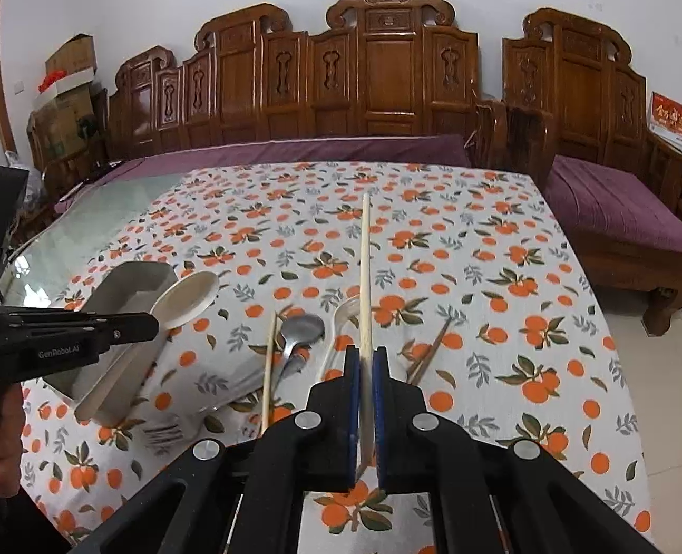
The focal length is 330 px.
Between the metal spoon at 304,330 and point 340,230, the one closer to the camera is the metal spoon at 304,330.
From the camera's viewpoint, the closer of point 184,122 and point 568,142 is point 568,142.
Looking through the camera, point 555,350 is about 27.7 cm away.
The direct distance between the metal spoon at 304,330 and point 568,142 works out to 132.1 cm.
